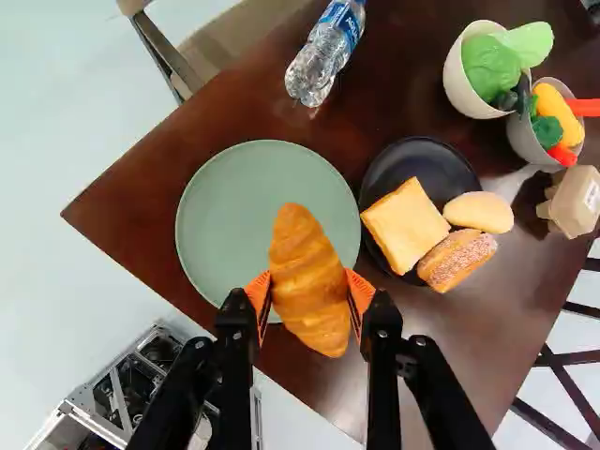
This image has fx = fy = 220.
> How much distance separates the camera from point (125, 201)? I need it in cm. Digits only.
28.3
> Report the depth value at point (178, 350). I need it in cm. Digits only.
89.1
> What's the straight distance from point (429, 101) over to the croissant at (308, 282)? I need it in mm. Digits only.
424
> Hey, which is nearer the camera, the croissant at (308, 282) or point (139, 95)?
croissant at (308, 282)
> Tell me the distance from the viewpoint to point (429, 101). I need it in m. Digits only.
0.401
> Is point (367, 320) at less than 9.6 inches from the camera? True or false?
true
